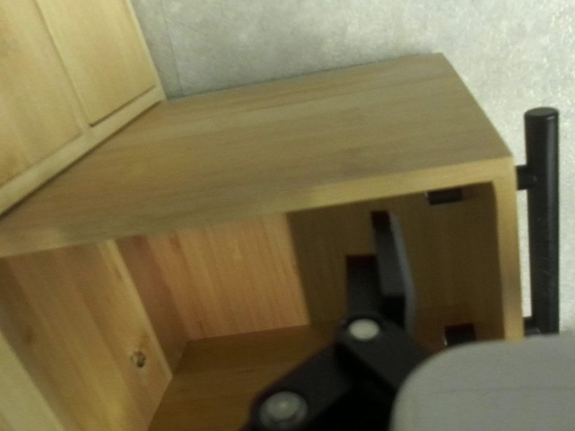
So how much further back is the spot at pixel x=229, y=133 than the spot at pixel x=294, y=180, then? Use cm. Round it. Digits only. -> 6
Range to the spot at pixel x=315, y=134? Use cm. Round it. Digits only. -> 17
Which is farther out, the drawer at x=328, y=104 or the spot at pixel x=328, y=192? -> drawer at x=328, y=104
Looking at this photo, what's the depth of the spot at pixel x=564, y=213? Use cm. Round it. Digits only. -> 28
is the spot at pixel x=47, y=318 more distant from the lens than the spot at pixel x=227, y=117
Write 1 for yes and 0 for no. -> 0
